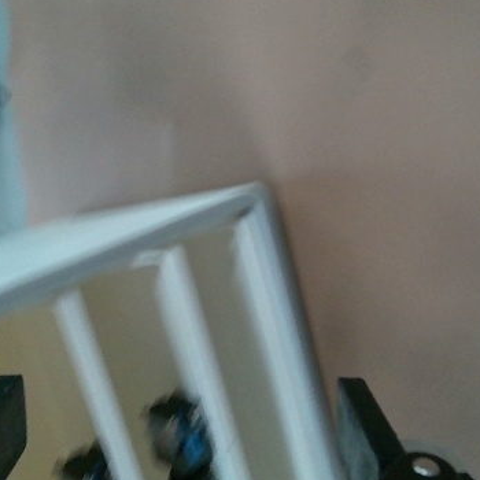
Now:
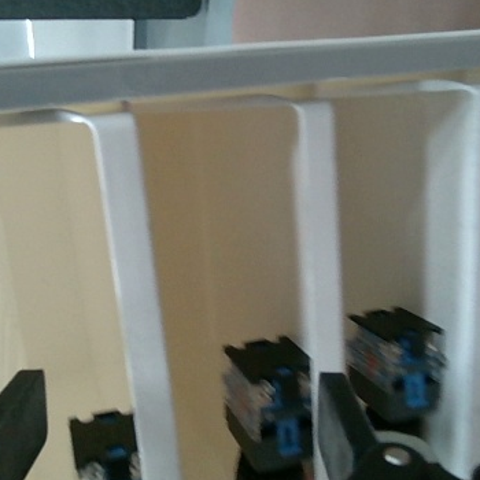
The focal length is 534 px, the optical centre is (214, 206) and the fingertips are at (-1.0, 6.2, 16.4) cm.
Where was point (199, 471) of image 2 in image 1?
out of view
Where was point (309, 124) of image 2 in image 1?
[64, 310]
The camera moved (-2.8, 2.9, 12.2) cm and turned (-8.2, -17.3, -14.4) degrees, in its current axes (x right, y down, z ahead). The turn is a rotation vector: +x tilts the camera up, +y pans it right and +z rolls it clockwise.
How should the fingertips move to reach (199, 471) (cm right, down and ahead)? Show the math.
Match in image 1: out of view, so can't triangulate
Depth by eye ≈ 23.7 cm
Right of the camera = (x - centre x) · depth / focal length = (199 - 214) · 23.7 / 534 = -0.7 cm
Down from the camera = (y - centre y) · depth / focal length = (471 - 206) · 23.7 / 534 = 11.8 cm
Offset = (right, down, depth) - fingertips = (-0.7, 11.8, 23.7) - (-1.0, 6.2, 16.4) = (0.3, 5.6, 7.3) cm
If I closed now, would that point be between the fingertips? no
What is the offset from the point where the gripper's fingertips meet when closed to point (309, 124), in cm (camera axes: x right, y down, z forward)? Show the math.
Match in image 1: (64, 310)
Lens distortion: small
With the camera's turn undone = (64, 310) rotated by (8.2, 17.3, 14.4) degrees = (218, 211)
Disparity in x = 218 - 309 = -91 px
Pixels from centre = 218 - 214 = 4 px
Depth = (focal length · move right - pixels from centre · move ahead) / disparity = (534 · (-2.8) - 4 · 12.2) / (-91) = (-1495.2 - 48.8) / (-91) = -1544 / (-91) = 17.0 cm
Right of the camera = (x - centre x) · depth / focal length = (309 - 214) · 17.0 / 534 = 3.0 cm
Down from the camera = (y - centre y) · depth / focal length = (124 - 206) · 17.0 / 534 = -2.6 cm
Offset = (right, down, depth) - fingertips = (3.0, -2.6, 17.0) - (-1.0, 6.2, 16.4) = (4.0, -8.8, 0.6) cm
If I closed now, would that point be between the fingertips? no
